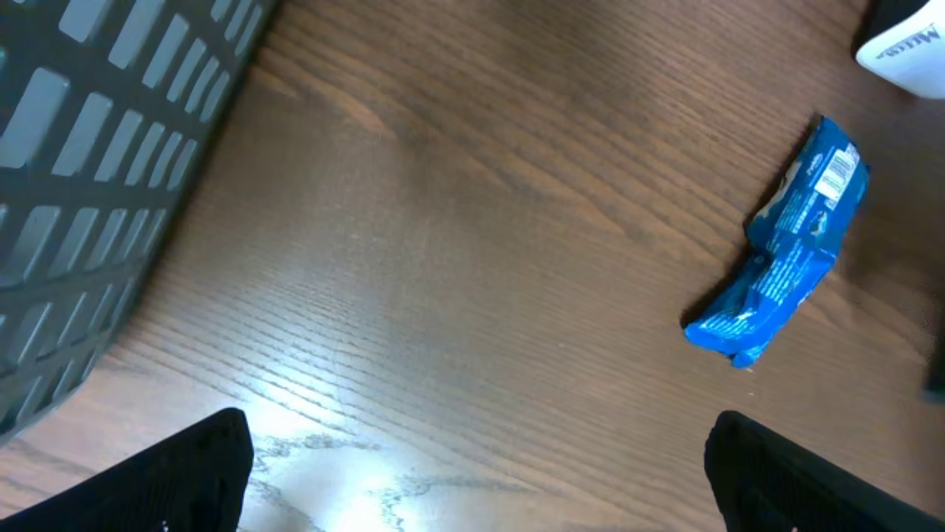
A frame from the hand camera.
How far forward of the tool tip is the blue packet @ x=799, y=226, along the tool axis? That'd be 209 millimeters.
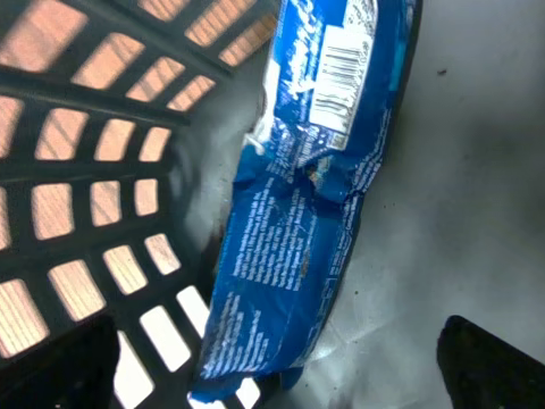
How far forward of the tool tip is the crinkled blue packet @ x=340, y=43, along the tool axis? That'd be 68 millimeters.
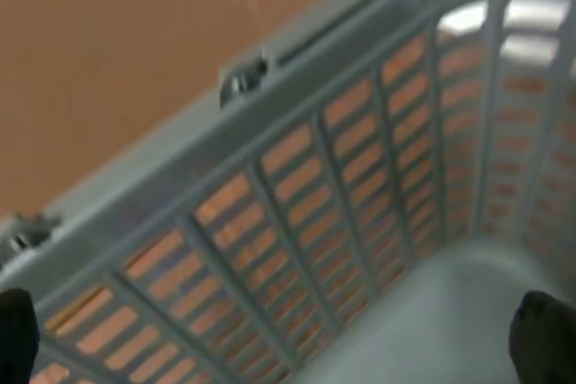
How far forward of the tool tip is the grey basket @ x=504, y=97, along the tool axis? That'd be 173 millimeters.
